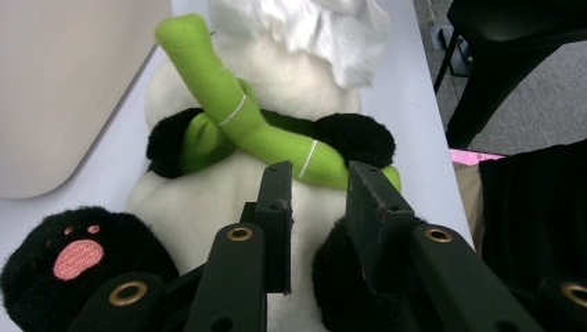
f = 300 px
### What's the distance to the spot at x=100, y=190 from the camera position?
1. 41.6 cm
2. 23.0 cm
2

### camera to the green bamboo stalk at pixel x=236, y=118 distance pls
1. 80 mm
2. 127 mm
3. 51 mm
2

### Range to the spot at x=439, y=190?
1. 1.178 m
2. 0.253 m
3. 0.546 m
2

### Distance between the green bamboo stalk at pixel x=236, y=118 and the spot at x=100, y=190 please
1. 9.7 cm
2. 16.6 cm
2

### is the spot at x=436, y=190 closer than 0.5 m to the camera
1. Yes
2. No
1

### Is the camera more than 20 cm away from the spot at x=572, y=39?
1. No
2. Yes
2

